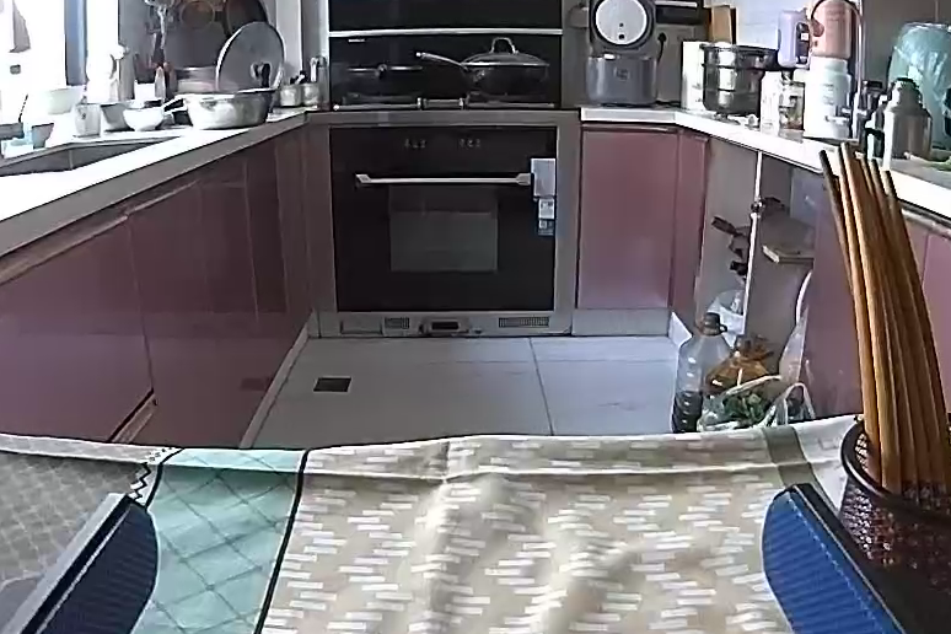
Question: If I'm looking through this camera, how far away is the oven at pixel (452, 235)?
a: 533 cm b: 256 cm
Answer: b: 256 cm

Question: Would a 60 cm slot accommodate the oven at pixel (452, 235) widthwise?
a: Yes b: No
Answer: b: No

